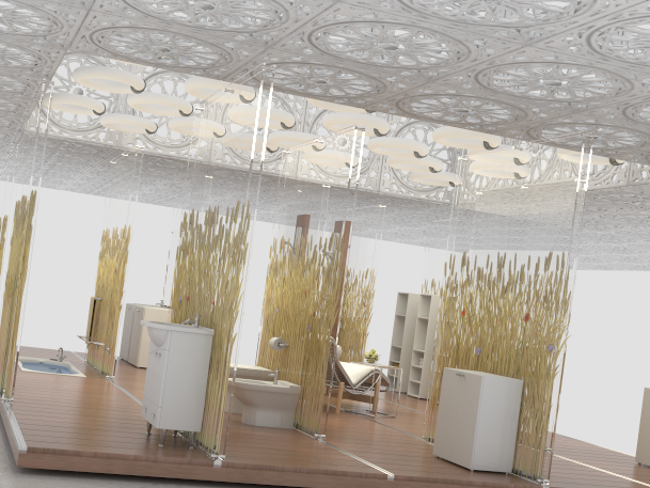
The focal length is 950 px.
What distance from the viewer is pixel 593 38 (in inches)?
222

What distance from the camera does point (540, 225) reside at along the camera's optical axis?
748 centimetres

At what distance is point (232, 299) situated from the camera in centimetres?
612

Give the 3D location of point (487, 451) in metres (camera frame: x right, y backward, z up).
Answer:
(1.22, -7.22, -1.57)

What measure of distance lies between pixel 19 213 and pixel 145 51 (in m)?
2.09

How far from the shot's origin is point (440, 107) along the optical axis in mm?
7766

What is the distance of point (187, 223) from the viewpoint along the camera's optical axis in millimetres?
7578

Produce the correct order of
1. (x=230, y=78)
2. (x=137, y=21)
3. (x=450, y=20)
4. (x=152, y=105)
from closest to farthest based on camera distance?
(x=450, y=20), (x=137, y=21), (x=230, y=78), (x=152, y=105)

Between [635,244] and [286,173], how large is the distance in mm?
8676

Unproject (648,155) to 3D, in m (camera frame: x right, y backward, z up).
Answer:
(2.85, -8.74, 0.77)

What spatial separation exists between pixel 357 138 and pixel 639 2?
3329mm

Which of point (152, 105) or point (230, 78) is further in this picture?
point (152, 105)

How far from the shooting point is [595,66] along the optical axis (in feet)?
20.3

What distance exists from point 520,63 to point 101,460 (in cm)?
366

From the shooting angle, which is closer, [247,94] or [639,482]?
[247,94]

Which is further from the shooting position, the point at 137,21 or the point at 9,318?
the point at 9,318

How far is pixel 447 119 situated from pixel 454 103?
1.85 feet

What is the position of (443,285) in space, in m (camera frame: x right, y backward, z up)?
(1.07, -8.72, -0.38)

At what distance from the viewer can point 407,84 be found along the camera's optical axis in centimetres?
716

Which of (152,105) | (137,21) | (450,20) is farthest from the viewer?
(152,105)

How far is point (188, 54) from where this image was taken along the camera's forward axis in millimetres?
6988

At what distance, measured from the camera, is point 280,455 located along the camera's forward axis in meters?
6.65

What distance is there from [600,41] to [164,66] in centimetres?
333
